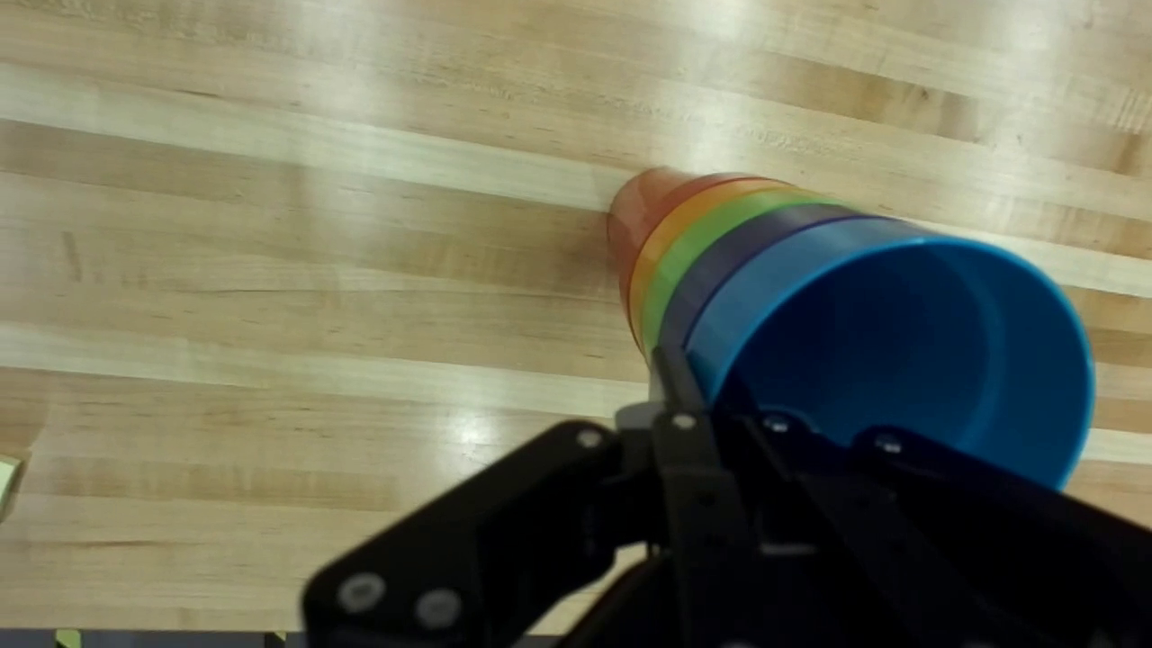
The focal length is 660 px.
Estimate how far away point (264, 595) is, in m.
0.426
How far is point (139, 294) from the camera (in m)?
0.357
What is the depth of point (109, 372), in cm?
36.7
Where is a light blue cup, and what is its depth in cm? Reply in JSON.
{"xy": [882, 325], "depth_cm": 22.6}
